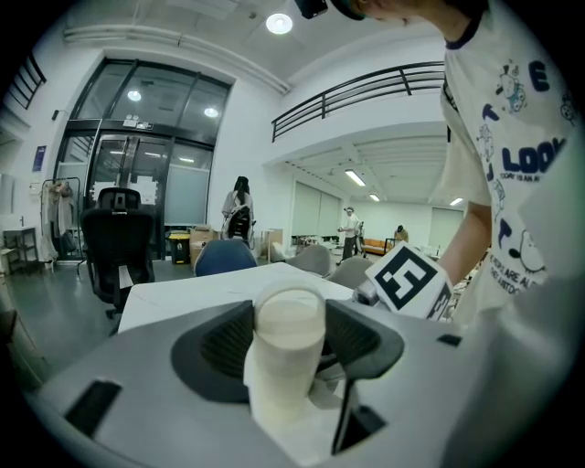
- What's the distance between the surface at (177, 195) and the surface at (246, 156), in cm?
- roughly 171.0 cm
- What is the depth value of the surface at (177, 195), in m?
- roughly 2.257 m
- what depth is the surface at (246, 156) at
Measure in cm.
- roughly 286.1 cm
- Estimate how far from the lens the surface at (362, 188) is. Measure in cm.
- roughly 471.3 cm
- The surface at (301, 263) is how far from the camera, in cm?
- roughly 125.3 cm
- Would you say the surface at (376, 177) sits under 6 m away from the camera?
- yes
